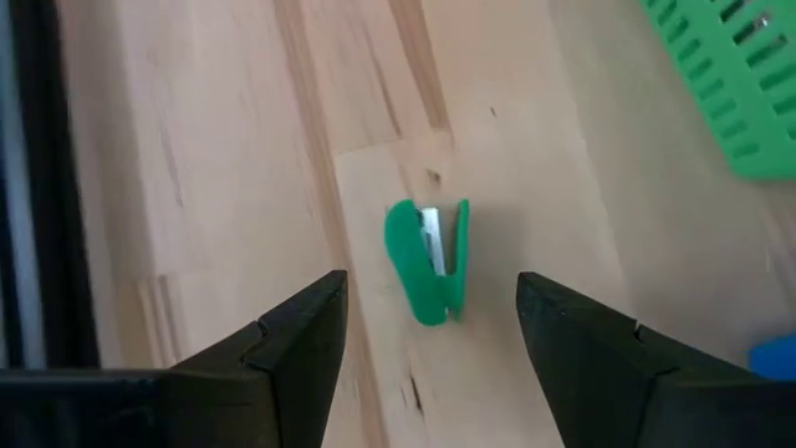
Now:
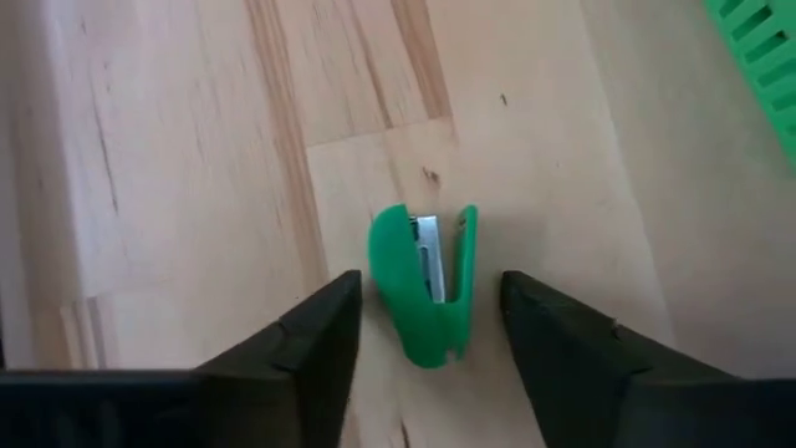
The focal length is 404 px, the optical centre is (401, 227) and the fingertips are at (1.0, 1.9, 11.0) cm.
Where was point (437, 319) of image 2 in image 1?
[438, 288]
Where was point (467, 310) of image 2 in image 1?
[461, 280]
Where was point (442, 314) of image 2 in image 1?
[442, 284]
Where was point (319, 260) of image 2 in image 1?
[344, 247]
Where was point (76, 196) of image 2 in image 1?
[149, 194]
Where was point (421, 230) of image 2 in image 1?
[425, 220]
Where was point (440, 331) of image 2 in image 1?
[441, 297]
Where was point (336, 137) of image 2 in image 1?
[356, 146]
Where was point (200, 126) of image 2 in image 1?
[246, 137]
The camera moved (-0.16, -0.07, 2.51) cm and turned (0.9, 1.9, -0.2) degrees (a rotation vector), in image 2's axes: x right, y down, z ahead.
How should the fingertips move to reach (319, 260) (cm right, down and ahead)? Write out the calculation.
In image 1: (344, 247)
Lens distortion: small
With the camera's turn undone = (344, 247) rotated by (-0.9, -1.9, 0.2) degrees = (330, 253)
Shift in x = 330 - 319 = 11 px
Pixels from centre = 330 - 401 = -71 px
Depth = (focal length * move right - pixels from centre * move ahead) / shift = (404 * (-0.16) - (-71) * 2.51) / 11 = (-64.64 - (-178.21)) / 11 = 113.57 / 11 = 10.3 cm
Right of the camera = (x - centre x) * depth / focal length = (319 - 401) * 10.3 / 404 = -2.1 cm
Down from the camera = (y - centre y) * depth / focal length = (260 - 227) * 10.3 / 404 = 0.8 cm
Offset = (right, down, depth) - fingertips = (-2.1, 0.8, 10.3) - (1.0, 1.9, 11.0) = (-3.1, -1.1, -0.7) cm
Is that point where the fingertips would close? maybe
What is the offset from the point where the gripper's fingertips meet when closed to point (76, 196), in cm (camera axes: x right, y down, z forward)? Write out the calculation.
In image 1: (149, 194)
Lens distortion: small
With the camera's turn undone = (149, 194) rotated by (-0.9, -1.9, 0.2) degrees = (130, 199)
Shift in x = 130 - 76 = 54 px
Pixels from centre = 130 - 401 = -271 px
Depth = (focal length * move right - pixels from centre * move ahead) / shift = (404 * (-0.16) - (-271) * 2.51) / 54 = (-64.64 - (-680.21)) / 54 = 615.57 / 54 = 11.4 cm
Right of the camera = (x - centre x) * depth / focal length = (76 - 401) * 11.4 / 404 = -9.2 cm
Down from the camera = (y - centre y) * depth / focal length = (196 - 227) * 11.4 / 404 = -0.9 cm
Offset = (right, down, depth) - fingertips = (-9.2, -0.9, 11.4) - (1.0, 1.9, 11.0) = (-10.2, -2.8, 0.4) cm
Is that point where the fingertips would close? no
